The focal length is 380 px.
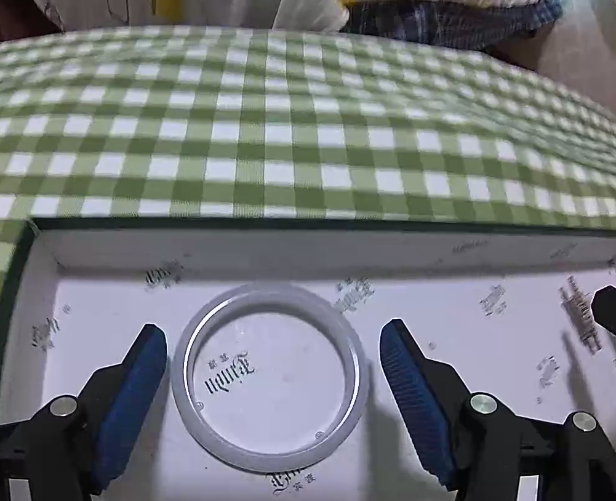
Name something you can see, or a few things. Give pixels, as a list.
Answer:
- white bangle (183, 413)

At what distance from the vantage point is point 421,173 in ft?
0.660

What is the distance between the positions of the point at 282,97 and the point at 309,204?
0.085m

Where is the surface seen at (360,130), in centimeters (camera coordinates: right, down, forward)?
(3.1, -6.9, 20.9)

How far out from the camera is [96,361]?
12.1cm

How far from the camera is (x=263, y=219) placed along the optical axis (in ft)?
0.429

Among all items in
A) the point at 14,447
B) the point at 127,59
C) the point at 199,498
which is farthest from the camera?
the point at 127,59

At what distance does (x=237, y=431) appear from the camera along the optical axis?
0.396 feet

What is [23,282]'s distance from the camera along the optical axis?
10.4cm

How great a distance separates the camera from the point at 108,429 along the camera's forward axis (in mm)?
68

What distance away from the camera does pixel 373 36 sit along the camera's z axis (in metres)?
0.420

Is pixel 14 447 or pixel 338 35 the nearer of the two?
pixel 14 447

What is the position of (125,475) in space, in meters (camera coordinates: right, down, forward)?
(-0.061, 0.080, 0.103)

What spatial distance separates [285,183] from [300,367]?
0.297 ft

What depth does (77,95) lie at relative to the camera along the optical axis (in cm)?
19.1

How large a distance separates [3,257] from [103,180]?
6.4cm

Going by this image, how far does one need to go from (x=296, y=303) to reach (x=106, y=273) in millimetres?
78
